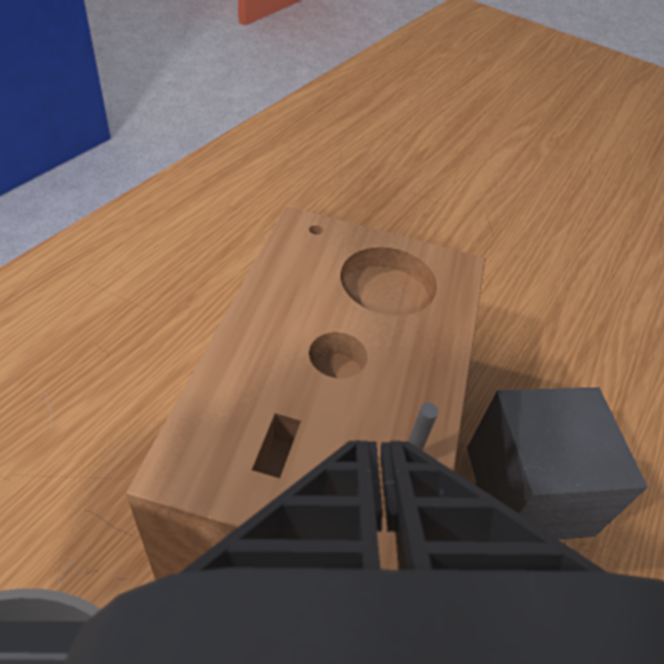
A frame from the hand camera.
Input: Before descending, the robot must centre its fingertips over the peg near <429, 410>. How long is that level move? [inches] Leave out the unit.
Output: 1
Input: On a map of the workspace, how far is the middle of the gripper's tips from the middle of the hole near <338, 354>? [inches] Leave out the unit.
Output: 3
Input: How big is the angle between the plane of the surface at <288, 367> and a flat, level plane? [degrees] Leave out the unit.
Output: 0
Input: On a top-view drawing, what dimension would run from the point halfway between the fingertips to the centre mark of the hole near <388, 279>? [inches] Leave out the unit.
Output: 4
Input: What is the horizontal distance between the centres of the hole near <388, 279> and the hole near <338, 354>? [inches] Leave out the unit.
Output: 2
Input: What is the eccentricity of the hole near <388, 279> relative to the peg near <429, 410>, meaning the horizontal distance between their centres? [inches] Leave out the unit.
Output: 3
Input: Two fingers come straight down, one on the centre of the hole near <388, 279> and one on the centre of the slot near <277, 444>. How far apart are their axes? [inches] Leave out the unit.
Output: 4
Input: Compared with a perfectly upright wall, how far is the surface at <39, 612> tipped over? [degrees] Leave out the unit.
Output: 0
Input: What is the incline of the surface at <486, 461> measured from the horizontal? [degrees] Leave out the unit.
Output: 90
